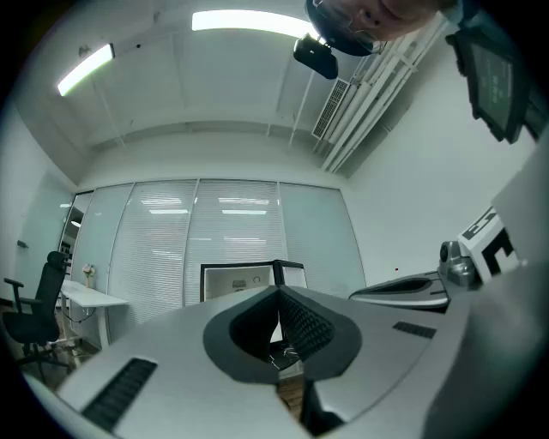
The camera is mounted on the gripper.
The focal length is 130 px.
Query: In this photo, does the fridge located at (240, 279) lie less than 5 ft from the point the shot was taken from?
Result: yes
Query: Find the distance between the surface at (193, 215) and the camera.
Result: Close to 4.7 ft.
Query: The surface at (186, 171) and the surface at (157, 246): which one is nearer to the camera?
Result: The surface at (157, 246) is nearer the lens.
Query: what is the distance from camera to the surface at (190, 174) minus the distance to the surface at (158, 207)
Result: Close to 0.8 ft.
